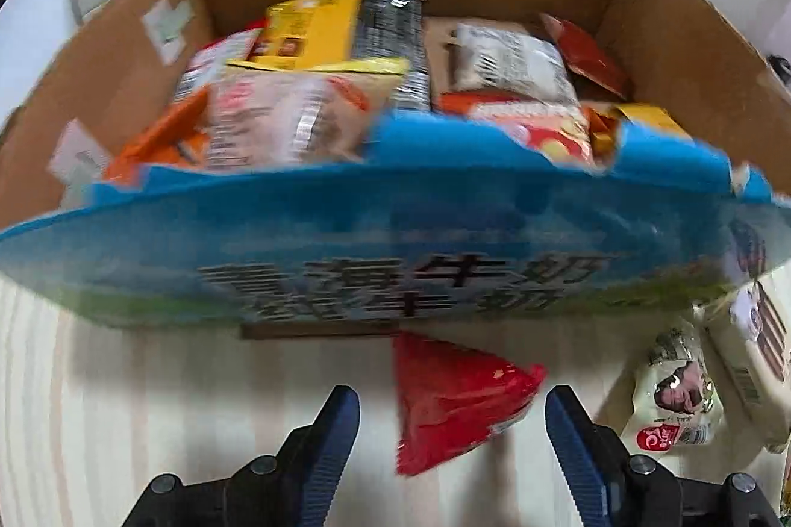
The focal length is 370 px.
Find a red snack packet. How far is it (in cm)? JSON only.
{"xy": [457, 403], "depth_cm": 13.2}
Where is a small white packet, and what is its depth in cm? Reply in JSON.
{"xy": [671, 403], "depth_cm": 13.1}
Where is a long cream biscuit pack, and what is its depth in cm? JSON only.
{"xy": [755, 367], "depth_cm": 14.2}
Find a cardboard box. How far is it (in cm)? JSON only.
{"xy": [388, 247], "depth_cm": 7.9}
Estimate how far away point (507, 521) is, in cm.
13.4
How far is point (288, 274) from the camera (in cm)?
9.0
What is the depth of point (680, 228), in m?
0.08
